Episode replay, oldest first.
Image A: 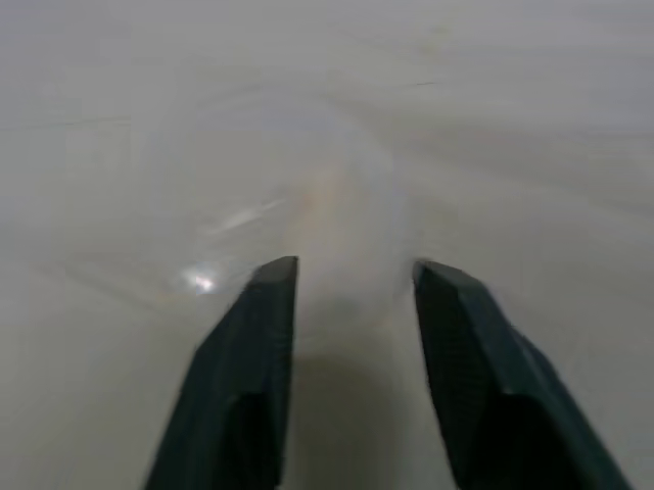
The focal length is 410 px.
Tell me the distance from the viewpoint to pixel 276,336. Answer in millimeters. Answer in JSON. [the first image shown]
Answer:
{"value_mm": 67}
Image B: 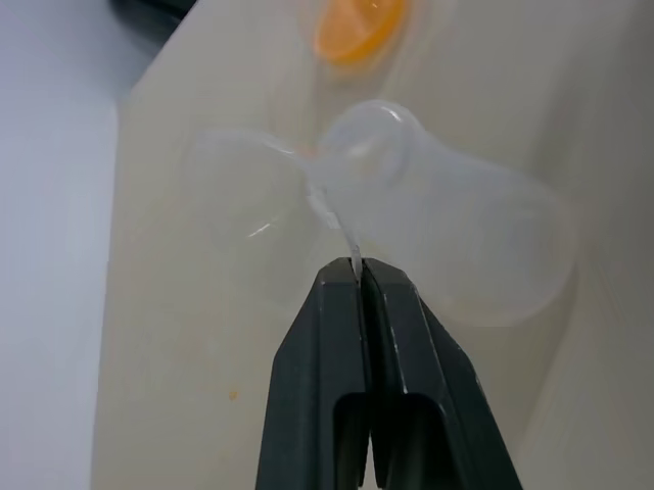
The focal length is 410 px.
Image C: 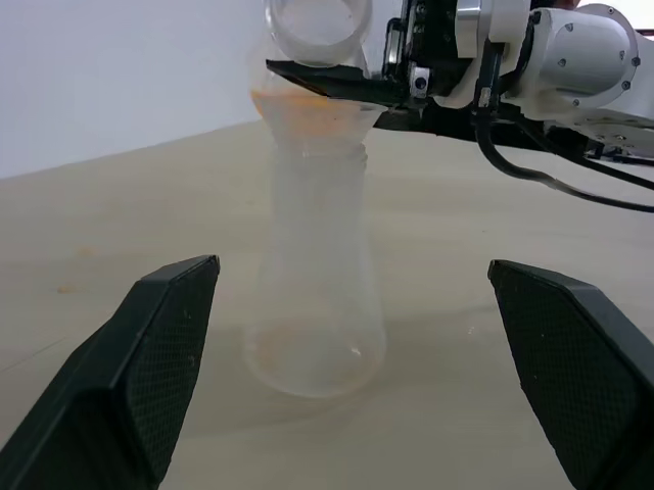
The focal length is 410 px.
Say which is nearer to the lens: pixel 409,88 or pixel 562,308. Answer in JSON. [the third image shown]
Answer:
{"value": "pixel 562,308"}
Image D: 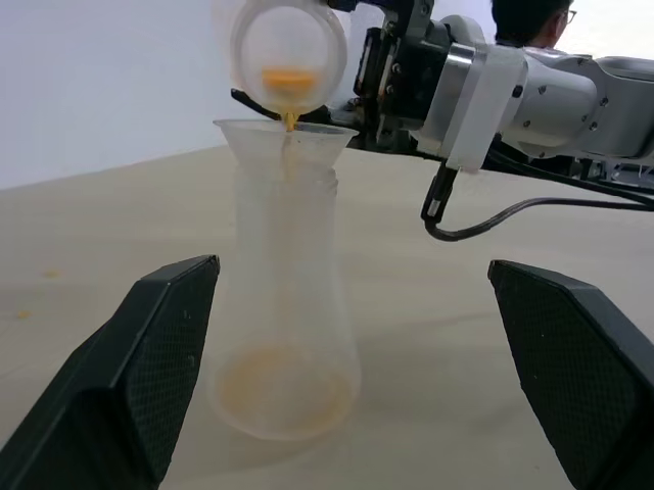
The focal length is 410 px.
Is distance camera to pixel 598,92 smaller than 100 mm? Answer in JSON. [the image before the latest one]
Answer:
{"value": false}
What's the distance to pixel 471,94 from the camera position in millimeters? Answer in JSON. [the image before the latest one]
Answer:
{"value_mm": 213}
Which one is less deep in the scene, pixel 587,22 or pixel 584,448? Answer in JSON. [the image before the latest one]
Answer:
{"value": "pixel 584,448"}
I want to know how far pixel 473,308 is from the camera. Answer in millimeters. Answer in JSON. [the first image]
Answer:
{"value_mm": 70}
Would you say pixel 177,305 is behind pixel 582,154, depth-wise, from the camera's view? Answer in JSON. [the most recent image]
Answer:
{"value": false}
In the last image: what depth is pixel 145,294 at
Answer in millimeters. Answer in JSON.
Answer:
{"value_mm": 71}
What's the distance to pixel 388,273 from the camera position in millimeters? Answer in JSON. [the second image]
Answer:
{"value_mm": 80}
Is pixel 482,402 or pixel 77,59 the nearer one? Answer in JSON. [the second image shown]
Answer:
{"value": "pixel 482,402"}
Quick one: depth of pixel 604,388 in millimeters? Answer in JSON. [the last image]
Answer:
{"value_mm": 62}
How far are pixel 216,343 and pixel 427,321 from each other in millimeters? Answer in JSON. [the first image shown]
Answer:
{"value_mm": 44}
